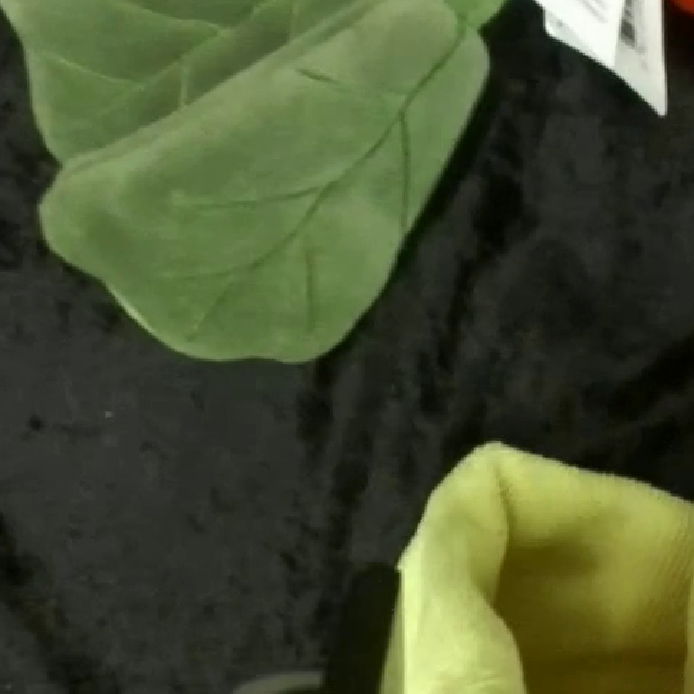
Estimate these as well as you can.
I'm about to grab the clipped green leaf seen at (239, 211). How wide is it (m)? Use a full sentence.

The clipped green leaf seen at (239, 211) is roughly 0.051 metres across.

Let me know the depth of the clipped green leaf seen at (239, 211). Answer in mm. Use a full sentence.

From the viewpoint of this photo, the clipped green leaf seen at (239, 211) is 188 millimetres away.

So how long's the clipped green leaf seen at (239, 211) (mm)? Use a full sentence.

The length of the clipped green leaf seen at (239, 211) is about 76 millimetres.

